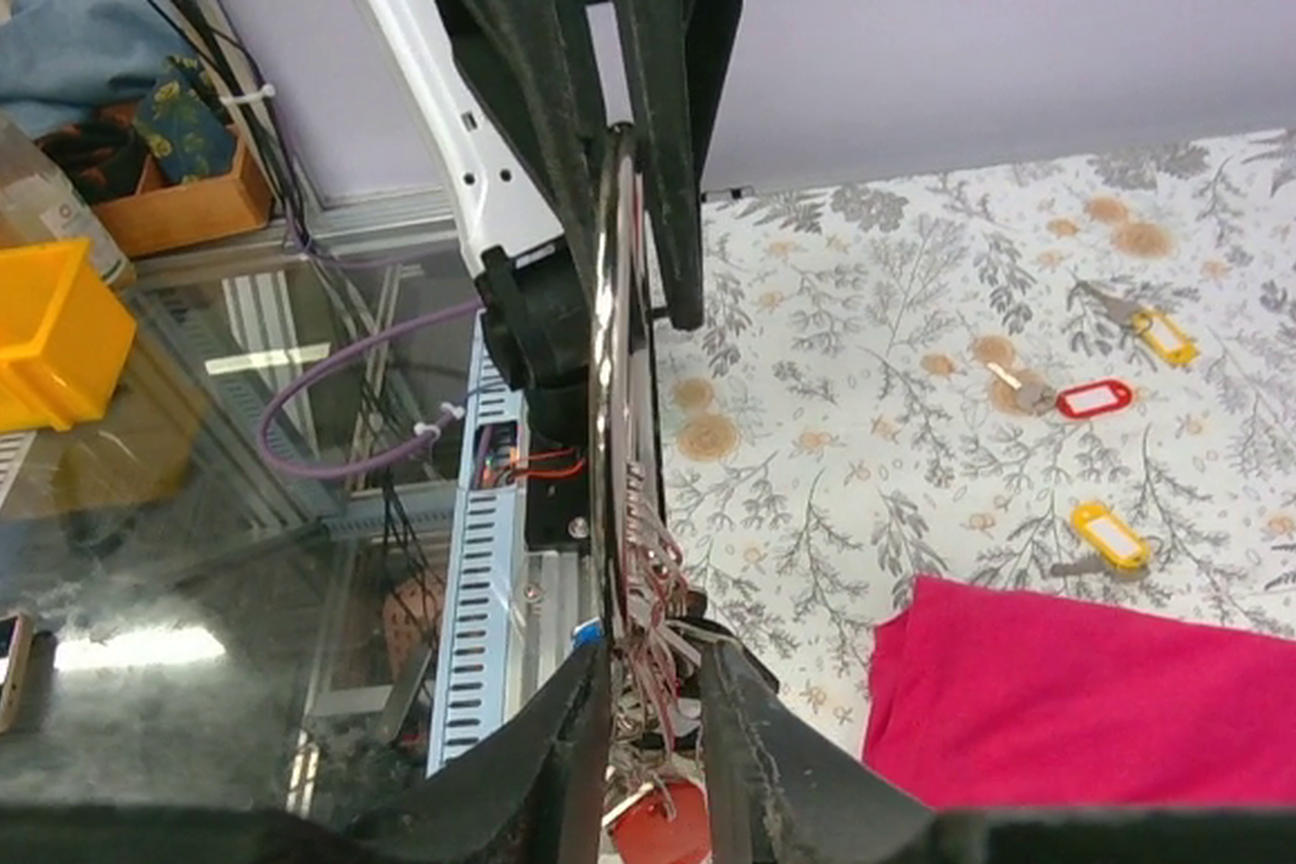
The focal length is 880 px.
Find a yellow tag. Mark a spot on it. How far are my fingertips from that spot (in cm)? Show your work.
Where the fingertips would meet: at (657, 657), depth ≈ 14.9 cm
Yellow tag: at (1104, 531), depth ≈ 49.1 cm
Ahead = object depth − fingertip depth = 49.1 − 14.9 = 34.2 cm
Right of the fingertips ≈ 25.0 cm
Down from the fingertips ≈ -2.7 cm
Distance = √(ahead² + right² + down²) = √(34.2² + 25.0² + (-2.7)²) = 42.4 cm
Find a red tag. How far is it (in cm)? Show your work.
Position in the image: (1097, 397)
Edge pixels: (1060, 406), (1132, 390)
Apparent size = √((1132 − 1060)² + (406 − 390)²) = 74 px
Actual size ≈ 4.8 cm
Distance from the camera = focal length × actual size / apparent size = 880 × 4.8 / 74 = 57.1 cm
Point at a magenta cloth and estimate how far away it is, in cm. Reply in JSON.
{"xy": [1015, 699], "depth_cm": 42.2}
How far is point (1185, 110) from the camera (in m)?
0.728
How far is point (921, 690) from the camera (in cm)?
43.1
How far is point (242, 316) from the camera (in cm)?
69.8
